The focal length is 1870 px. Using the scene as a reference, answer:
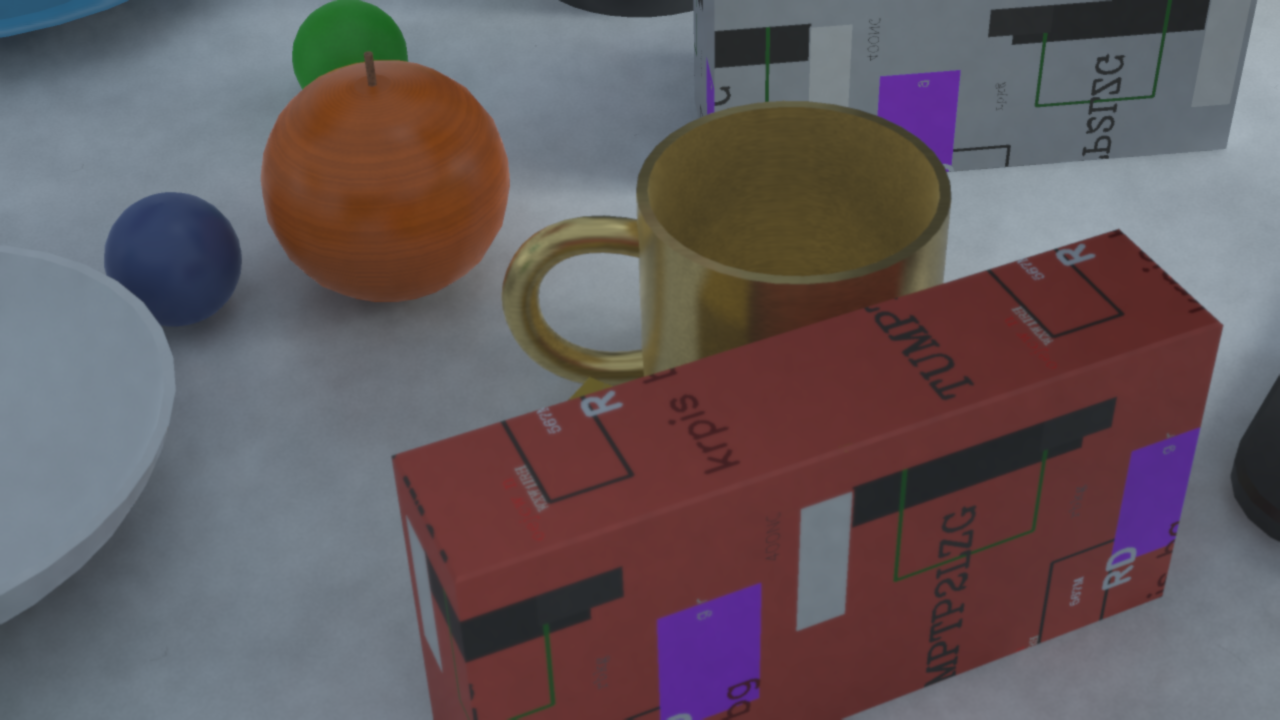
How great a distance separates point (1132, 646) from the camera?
45.8 cm

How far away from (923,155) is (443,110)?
0.140 m

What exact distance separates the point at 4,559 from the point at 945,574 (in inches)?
9.53

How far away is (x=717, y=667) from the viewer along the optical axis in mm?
410

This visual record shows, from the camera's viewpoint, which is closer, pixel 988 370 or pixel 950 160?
pixel 988 370

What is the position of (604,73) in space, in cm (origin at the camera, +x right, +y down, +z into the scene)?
(-1.3, -10.2, 66.4)

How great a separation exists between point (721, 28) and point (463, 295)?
11.3 centimetres

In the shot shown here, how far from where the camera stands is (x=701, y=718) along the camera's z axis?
1.375 feet

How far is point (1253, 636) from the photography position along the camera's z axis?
459 mm

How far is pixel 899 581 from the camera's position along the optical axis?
419 mm

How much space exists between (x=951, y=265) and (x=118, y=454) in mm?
252

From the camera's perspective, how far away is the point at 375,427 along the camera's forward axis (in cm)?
52.6

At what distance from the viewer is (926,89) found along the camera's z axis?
0.589m

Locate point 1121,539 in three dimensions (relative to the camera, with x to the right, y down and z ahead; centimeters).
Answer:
(11.5, 4.3, 44.6)

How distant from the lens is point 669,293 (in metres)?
0.466

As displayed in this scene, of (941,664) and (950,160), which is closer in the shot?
(941,664)
